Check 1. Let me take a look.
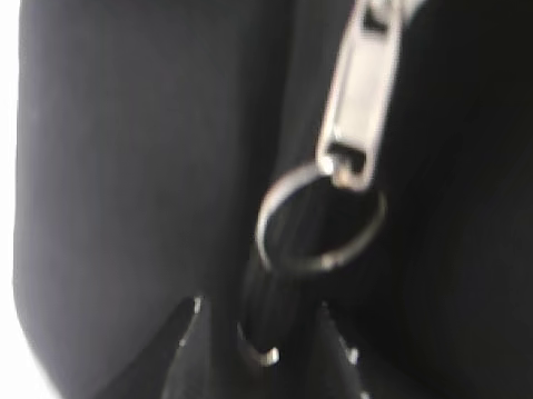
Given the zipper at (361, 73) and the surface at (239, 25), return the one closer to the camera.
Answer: the zipper at (361, 73)
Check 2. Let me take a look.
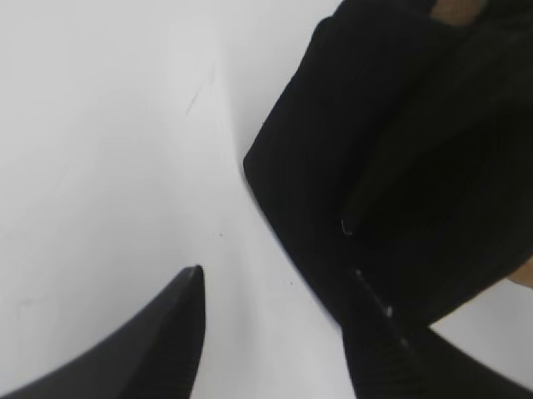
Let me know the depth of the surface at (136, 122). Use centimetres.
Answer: roughly 28.0 cm
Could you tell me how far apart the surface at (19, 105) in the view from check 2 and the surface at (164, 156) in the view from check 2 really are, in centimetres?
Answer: roughly 10.5 cm
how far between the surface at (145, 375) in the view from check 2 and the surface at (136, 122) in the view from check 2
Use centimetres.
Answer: roughly 23.7 cm
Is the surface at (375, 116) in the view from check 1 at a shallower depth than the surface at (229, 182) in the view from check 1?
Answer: yes
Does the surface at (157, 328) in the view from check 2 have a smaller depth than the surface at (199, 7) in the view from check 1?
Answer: yes
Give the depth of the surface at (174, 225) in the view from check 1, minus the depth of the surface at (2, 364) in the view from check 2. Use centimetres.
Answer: -9.6 cm
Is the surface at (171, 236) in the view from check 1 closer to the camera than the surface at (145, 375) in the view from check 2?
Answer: no
